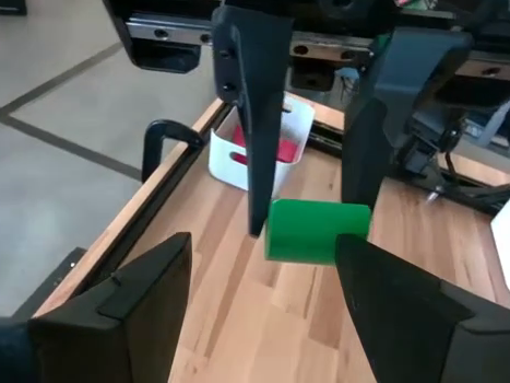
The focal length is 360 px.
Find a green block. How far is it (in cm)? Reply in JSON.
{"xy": [306, 225], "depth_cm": 10.8}
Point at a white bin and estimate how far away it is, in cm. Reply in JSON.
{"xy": [228, 170], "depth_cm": 54.9}
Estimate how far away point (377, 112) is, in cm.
14.5
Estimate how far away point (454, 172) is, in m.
0.688
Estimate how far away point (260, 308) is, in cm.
42.6
